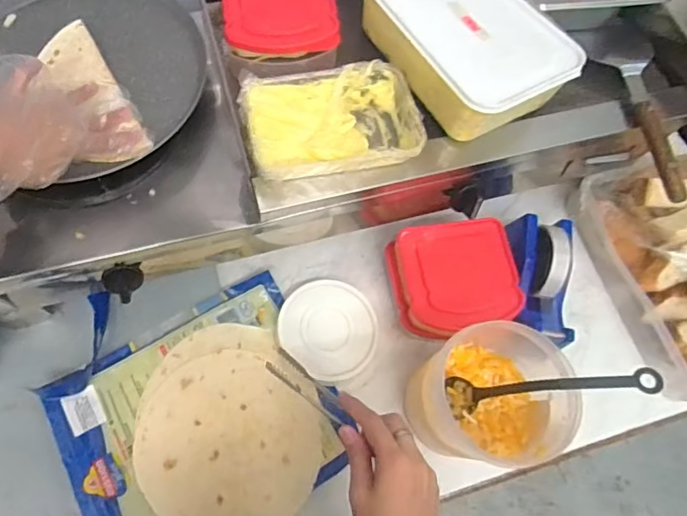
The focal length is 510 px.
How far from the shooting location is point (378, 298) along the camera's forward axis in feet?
2.128

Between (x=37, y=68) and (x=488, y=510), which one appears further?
(x=488, y=510)

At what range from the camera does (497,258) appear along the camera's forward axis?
60.4 cm

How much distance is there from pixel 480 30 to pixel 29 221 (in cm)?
51.1

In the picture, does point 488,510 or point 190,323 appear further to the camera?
point 488,510

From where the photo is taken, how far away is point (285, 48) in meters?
0.529

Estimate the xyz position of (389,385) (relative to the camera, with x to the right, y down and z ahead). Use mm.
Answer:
(50, 146, 619)

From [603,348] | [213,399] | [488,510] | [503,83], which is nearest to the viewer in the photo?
[503,83]

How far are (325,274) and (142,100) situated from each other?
302mm

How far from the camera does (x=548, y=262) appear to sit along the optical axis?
0.602m

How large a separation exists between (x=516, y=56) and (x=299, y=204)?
0.255m

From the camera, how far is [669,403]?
0.618m

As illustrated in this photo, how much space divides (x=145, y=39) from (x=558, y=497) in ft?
4.167

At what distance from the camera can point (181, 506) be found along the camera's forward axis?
0.547 m

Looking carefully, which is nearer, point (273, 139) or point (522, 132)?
point (273, 139)

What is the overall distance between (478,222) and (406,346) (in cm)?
16.7

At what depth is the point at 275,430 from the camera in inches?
22.98

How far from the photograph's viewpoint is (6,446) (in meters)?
0.537

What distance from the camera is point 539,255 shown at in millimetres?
612

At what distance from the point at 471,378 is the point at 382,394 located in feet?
0.350

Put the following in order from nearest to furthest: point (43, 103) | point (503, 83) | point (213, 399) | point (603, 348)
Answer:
point (43, 103)
point (503, 83)
point (213, 399)
point (603, 348)

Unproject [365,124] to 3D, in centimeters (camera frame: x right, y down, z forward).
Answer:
(2.3, -14.3, 54.4)

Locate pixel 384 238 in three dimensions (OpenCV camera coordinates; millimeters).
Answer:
(52, -27, 686)
